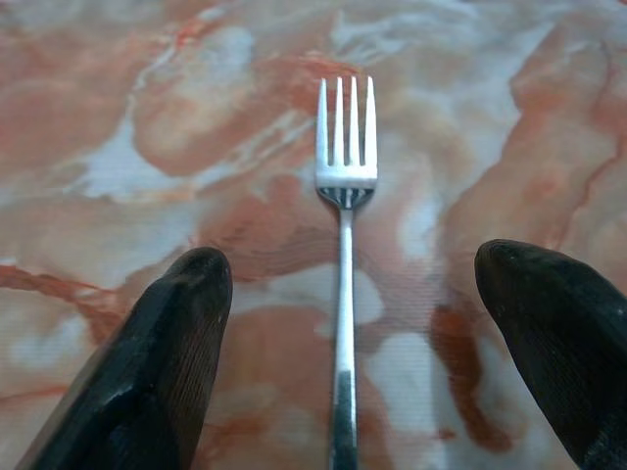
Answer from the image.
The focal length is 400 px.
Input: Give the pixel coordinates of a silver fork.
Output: 341,295
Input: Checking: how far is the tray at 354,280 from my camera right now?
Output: I don't see the tray anywhere in the frame.
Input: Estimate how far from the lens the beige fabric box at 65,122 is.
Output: I can't find the beige fabric box in this picture.
